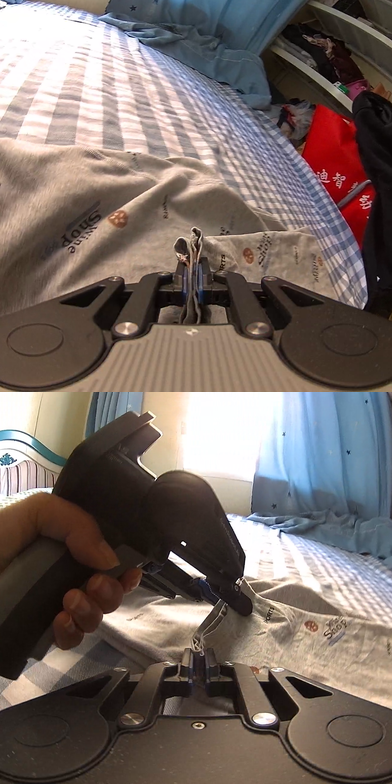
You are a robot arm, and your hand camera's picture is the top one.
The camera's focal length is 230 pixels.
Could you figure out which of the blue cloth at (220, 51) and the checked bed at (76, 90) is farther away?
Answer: The blue cloth.
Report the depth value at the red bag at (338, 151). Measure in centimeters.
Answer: 60 cm.
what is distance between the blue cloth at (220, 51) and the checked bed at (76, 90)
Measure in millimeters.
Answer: 1057 mm.
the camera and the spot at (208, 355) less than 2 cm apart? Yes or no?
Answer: No.
